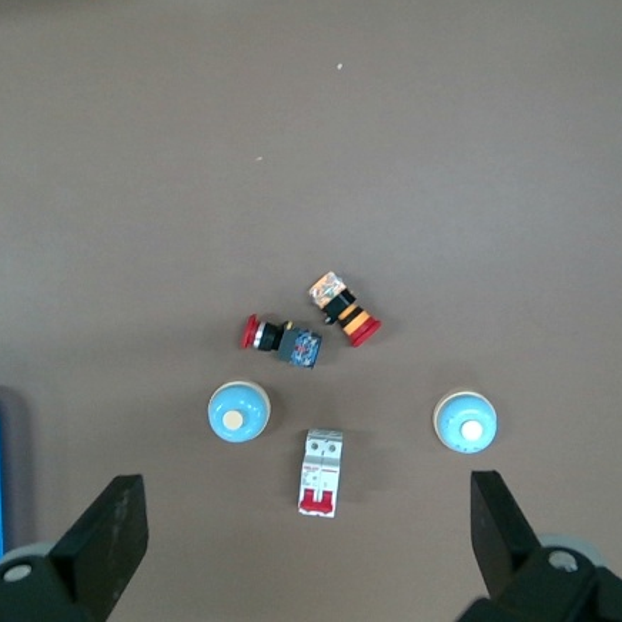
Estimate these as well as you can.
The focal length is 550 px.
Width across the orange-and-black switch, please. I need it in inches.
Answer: 1.4 inches.
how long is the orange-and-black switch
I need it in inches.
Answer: 2.9 inches.
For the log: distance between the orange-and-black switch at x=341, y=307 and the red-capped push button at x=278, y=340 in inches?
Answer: 2.8 inches.
